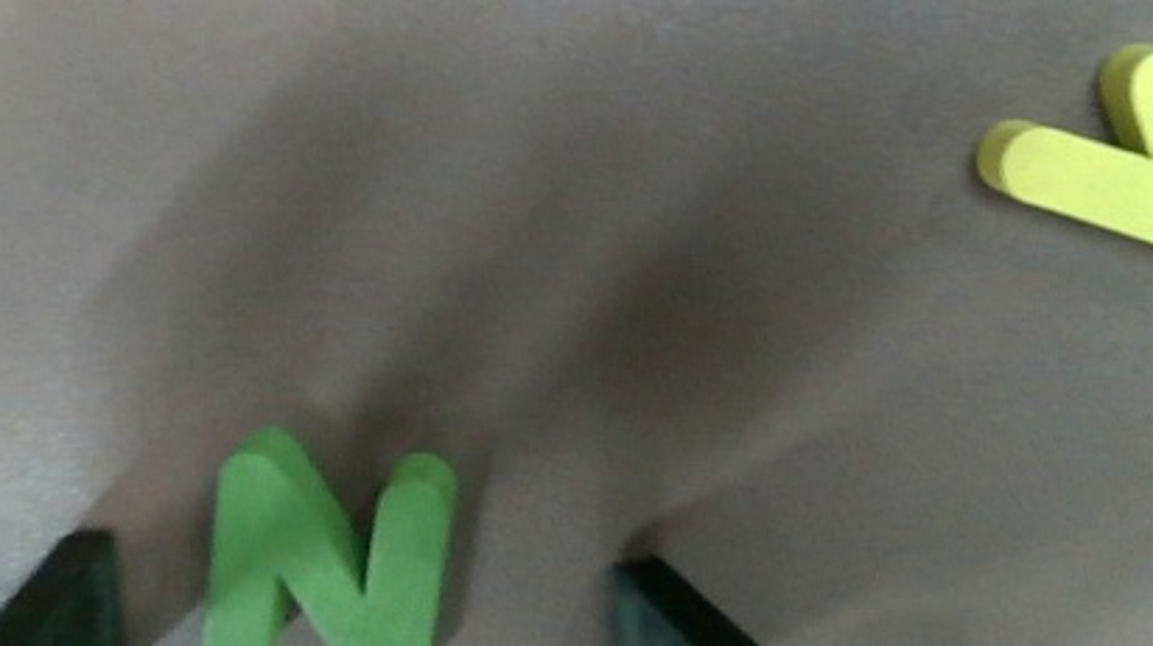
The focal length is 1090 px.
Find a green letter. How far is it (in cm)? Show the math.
Location: (286, 541)
Endpoints: (212, 547), (441, 586)
Size in pixels = √((441 − 212)² + (586 − 547)²) = 232 px
Actual size ≈ 3.0 cm
Distance = focal length × actual size / size in pixels = 1090 × 3.0 / 232 = 14.1 cm
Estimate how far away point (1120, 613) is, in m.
0.132
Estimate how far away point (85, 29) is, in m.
0.134
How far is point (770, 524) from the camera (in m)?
0.135
